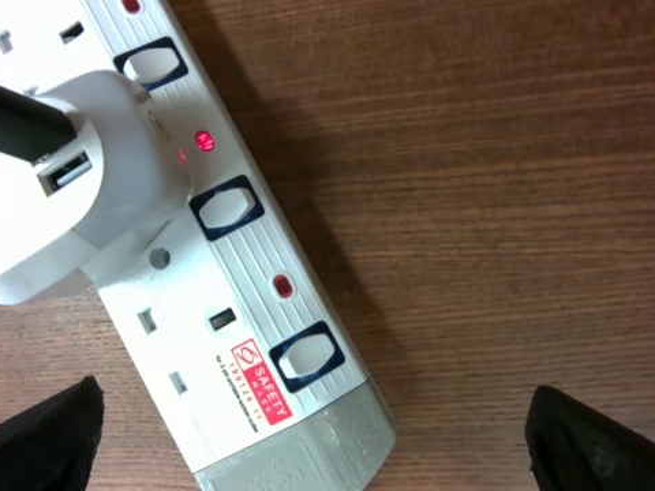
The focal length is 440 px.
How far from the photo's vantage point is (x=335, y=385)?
0.452ft

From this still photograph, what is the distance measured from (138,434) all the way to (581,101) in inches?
7.95

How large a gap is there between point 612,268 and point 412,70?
9.5 centimetres

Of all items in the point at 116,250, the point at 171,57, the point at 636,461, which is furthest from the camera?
the point at 171,57

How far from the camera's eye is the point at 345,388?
13.8 centimetres

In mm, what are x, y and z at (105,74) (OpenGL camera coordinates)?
(-58, 45, -114)

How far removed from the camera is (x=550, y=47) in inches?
5.90

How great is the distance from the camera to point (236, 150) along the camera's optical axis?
0.476ft

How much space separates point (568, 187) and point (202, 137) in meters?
0.123

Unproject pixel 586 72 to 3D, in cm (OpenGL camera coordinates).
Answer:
(8.6, 5.8, -14.9)

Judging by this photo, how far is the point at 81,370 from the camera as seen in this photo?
174mm

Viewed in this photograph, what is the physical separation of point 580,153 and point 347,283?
0.090 m

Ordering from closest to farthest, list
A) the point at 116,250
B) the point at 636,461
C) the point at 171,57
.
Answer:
the point at 636,461 < the point at 116,250 < the point at 171,57

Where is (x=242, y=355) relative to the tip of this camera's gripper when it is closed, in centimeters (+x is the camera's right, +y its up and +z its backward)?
(-2.4, 0.0, -4.3)

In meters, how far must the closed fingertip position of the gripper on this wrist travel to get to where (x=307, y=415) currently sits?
0.045

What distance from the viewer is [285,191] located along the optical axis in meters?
0.162

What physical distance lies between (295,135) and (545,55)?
8.9 cm

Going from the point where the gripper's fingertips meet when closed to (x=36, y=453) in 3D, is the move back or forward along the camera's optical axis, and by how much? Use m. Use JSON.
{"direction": "back", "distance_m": 0.022}

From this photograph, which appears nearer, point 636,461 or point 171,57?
point 636,461

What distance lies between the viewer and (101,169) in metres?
0.108

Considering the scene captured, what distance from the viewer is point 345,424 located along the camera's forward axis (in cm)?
13.7

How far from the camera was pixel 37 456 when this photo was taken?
7.2 centimetres

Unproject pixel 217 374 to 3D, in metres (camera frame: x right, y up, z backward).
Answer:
(-0.035, -0.041, -0.139)

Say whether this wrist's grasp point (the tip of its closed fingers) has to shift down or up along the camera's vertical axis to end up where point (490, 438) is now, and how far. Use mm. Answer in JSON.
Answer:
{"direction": "down", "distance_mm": 32}

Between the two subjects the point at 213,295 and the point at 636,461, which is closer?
the point at 636,461
